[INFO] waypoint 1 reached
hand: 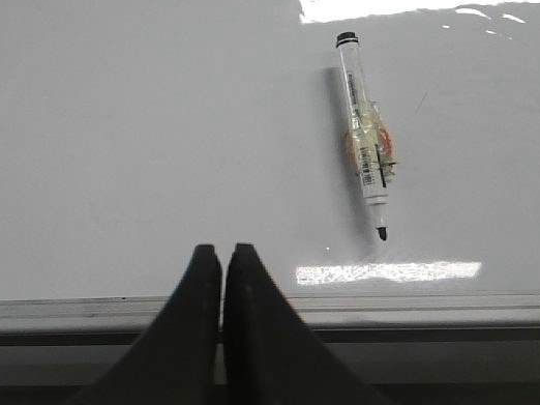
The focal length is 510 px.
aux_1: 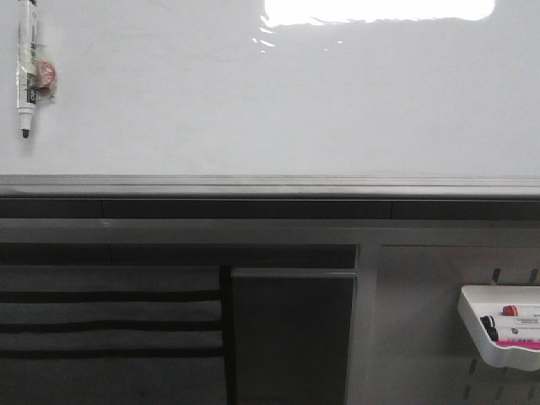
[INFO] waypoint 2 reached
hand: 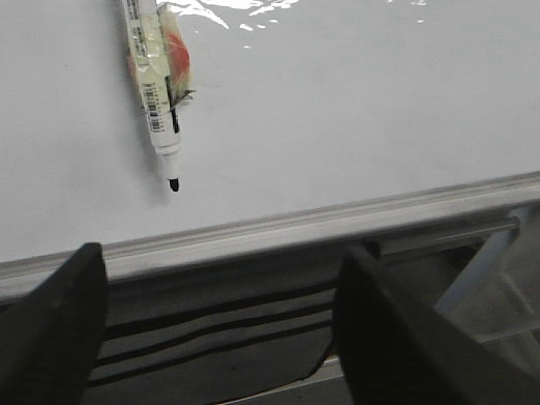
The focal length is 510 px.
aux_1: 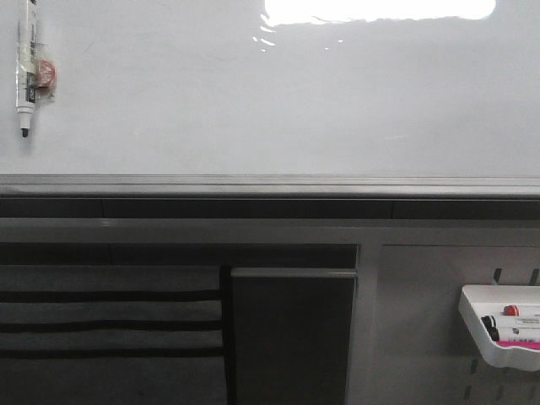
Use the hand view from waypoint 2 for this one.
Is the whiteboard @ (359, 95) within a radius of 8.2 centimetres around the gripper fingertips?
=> No.
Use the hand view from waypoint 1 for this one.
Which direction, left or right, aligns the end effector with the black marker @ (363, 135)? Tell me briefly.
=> Right.
